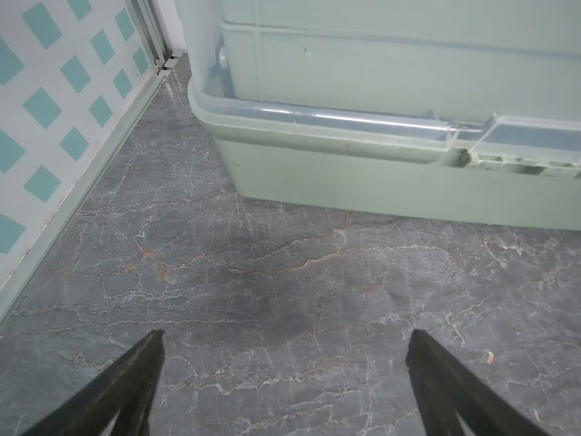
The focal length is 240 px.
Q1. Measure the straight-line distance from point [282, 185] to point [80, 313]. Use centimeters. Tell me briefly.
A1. That's roughly 19.4 cm.

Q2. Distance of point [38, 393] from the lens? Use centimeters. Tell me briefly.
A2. Point [38, 393] sits about 17.2 cm away.

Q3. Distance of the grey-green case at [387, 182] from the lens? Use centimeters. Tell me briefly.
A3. Around 19.3 cm.

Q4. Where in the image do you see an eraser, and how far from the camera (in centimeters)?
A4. I'd need a view that shows the eraser, and this one doesn't.

